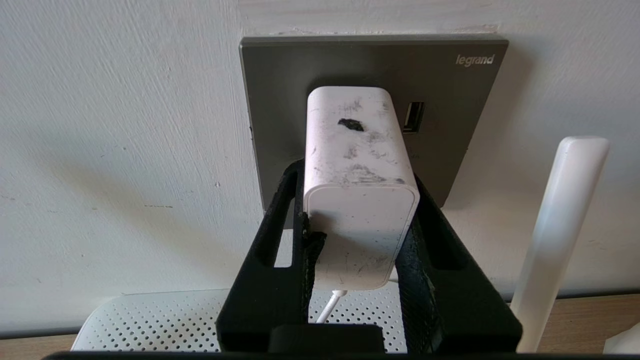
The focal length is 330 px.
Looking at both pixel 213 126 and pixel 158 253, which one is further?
pixel 158 253

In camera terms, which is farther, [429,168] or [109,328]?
[109,328]

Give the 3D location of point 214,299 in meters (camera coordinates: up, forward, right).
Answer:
(-0.071, 0.200, -0.066)

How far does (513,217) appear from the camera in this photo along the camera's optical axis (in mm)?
179

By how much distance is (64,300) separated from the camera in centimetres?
19.7

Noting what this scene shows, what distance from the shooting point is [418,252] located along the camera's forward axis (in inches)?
3.24

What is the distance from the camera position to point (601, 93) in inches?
5.22

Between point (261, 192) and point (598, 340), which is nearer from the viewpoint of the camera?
point (261, 192)

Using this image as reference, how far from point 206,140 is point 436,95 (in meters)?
0.09

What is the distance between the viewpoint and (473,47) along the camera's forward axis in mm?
108

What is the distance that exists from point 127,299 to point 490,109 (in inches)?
8.81

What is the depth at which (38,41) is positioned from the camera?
0.344 ft

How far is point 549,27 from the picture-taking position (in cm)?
11.3

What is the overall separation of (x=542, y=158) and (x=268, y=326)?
150 millimetres

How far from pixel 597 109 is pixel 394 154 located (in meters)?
0.11

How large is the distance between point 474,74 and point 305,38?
2.38 inches

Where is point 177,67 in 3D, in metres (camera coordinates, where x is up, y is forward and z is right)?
(0.041, 0.113, -0.050)

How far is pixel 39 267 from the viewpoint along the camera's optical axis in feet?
0.57

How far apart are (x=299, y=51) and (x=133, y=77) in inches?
2.36

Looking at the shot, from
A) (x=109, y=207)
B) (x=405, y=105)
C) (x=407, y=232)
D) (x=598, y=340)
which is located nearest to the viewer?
(x=407, y=232)

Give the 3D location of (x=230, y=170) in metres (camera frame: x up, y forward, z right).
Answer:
(0.006, 0.143, -0.040)

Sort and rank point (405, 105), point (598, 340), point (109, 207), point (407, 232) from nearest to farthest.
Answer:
1. point (407, 232)
2. point (405, 105)
3. point (109, 207)
4. point (598, 340)

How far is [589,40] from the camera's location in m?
0.12
